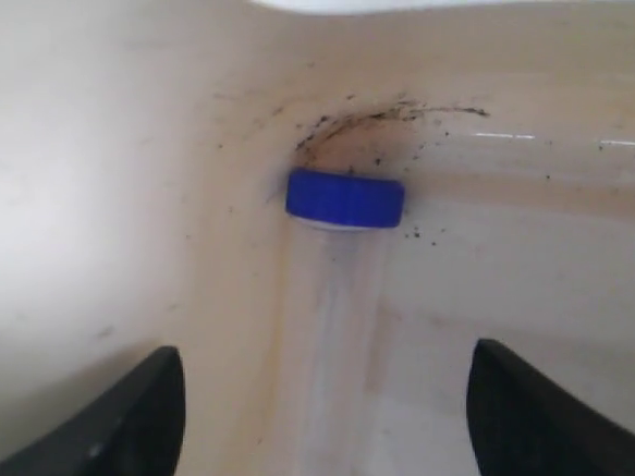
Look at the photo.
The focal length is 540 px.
Fingertips to the blue cap at (x=344, y=198): how far? Answer in centimetres. Round it.
Answer:
~5 centimetres
